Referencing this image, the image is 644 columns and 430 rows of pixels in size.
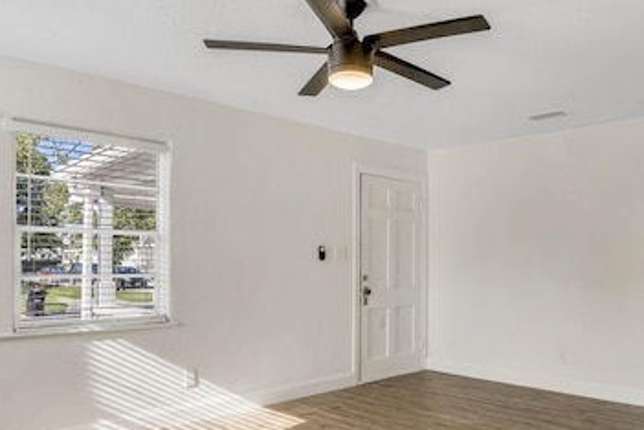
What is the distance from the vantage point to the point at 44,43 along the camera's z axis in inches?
145

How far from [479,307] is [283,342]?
7.42 ft

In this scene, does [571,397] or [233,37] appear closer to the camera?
[233,37]

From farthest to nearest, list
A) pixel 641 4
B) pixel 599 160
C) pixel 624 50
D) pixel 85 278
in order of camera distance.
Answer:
pixel 599 160 > pixel 85 278 > pixel 624 50 > pixel 641 4

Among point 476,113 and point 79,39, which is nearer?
point 79,39

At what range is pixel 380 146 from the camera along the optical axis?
239 inches

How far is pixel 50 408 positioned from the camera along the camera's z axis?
3.84 metres

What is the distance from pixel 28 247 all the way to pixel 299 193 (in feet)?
7.50

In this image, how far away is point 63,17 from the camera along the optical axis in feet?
10.8

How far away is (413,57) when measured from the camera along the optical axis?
11.8ft

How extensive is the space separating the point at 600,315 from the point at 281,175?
3.29 metres

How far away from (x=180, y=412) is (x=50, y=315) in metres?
1.22

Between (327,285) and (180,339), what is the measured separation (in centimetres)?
159

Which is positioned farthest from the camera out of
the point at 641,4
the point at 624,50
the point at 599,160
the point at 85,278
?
the point at 599,160

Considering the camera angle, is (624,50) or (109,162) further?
(109,162)

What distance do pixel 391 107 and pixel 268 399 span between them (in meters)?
2.80

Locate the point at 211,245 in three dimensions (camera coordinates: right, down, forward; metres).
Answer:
(-0.89, 0.27, 4.70)

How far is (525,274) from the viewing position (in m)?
5.52

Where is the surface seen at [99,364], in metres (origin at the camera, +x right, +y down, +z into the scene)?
(-1.58, 1.09, 4.06)

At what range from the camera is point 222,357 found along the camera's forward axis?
467 cm

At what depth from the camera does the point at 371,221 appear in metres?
5.94

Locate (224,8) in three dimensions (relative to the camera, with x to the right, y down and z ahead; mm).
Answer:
(-483, -1051, 3042)

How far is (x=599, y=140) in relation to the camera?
508 centimetres
